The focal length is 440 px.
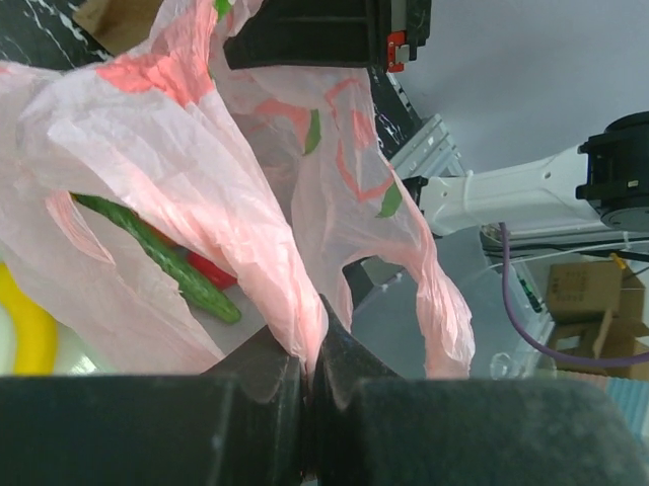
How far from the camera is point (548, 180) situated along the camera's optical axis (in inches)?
16.99

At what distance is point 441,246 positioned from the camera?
2.661ft

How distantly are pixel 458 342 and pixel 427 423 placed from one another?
0.31m

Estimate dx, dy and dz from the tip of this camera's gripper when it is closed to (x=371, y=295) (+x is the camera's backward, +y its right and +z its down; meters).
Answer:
(-0.545, 0.080, 0.063)

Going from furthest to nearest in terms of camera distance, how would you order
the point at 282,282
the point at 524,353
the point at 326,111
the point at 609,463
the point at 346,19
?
the point at 524,353
the point at 326,111
the point at 346,19
the point at 282,282
the point at 609,463

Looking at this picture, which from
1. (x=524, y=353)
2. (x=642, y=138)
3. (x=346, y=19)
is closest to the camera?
(x=346, y=19)

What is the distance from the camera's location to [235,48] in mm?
228

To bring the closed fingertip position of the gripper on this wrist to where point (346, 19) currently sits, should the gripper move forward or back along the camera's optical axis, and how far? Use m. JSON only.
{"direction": "forward", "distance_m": 0.060}

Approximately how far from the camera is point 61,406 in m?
0.03

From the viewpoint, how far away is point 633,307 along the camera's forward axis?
2448 millimetres

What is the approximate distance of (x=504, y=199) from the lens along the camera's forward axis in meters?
0.46

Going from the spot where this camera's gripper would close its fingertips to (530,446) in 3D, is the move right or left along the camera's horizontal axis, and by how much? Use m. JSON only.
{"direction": "right", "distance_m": 0.021}

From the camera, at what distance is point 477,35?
2.277ft

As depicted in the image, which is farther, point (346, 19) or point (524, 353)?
point (524, 353)

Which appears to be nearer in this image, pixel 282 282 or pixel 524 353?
pixel 282 282

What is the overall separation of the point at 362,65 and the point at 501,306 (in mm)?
813

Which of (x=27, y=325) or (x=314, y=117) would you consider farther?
(x=27, y=325)

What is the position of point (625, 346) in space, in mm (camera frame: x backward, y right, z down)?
(-2341, 1601, 554)

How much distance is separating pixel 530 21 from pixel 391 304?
469 mm

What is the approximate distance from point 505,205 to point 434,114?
0.42 meters

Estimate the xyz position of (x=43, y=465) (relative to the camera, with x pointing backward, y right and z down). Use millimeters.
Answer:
(-29, -19, 15)

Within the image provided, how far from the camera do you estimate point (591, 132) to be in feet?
2.27

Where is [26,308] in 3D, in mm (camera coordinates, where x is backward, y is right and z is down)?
(-383, -268, 59)

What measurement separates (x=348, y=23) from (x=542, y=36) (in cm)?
56.4

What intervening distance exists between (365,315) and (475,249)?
1.058 feet

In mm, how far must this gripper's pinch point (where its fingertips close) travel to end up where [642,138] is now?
377

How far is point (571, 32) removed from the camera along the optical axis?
2.028 feet
